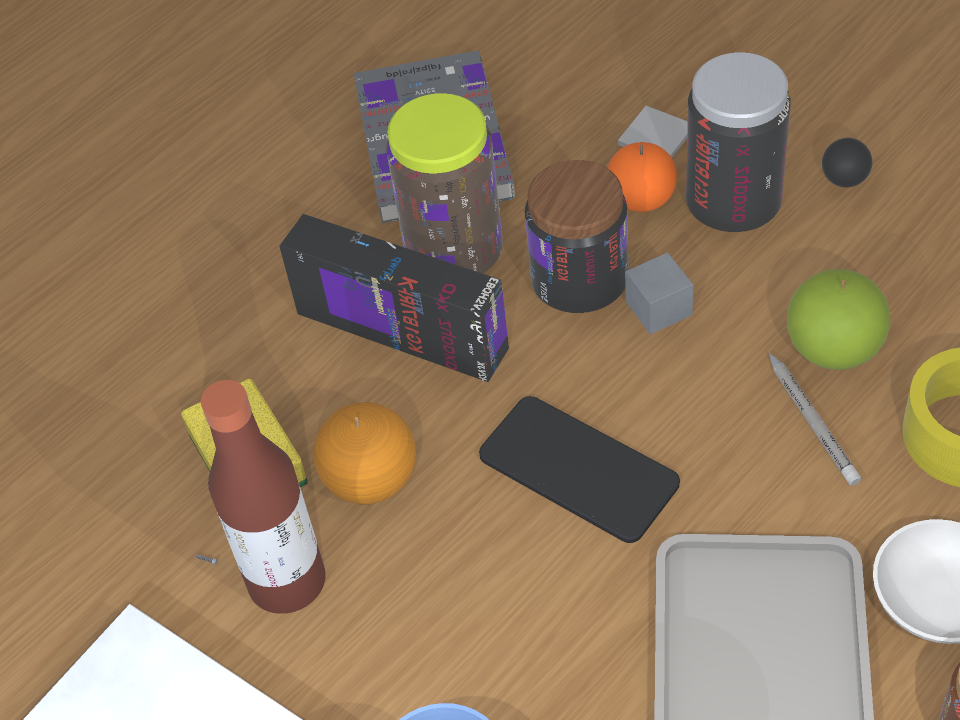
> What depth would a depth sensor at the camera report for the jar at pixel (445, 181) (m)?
Roughly 1.31 m.
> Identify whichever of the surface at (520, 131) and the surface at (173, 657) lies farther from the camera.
The surface at (520, 131) is farther.
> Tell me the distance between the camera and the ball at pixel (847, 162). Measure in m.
About 1.42 m from the camera.
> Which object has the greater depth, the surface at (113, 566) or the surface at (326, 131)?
It would be the surface at (326, 131).
